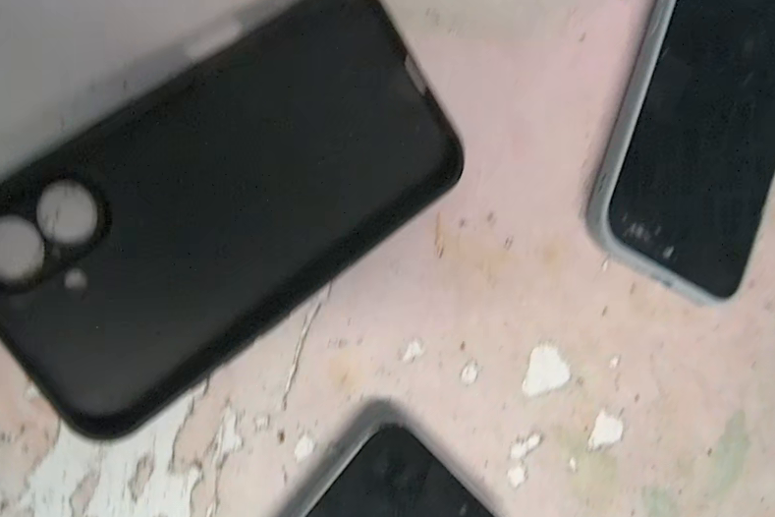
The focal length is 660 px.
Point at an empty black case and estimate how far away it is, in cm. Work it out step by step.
Pixel: (200, 203)
Edges: (7, 348), (408, 50)
Span in the image = √((408 − 7)² + (348 − 50)²) = 500 px
True span ≈ 15.1 cm
Distance = focal length × true span / span in the image = 660 × 15.1 / 500 = 19.9 cm
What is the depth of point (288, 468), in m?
0.215
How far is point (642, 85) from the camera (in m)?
0.252
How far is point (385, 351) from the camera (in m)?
0.227
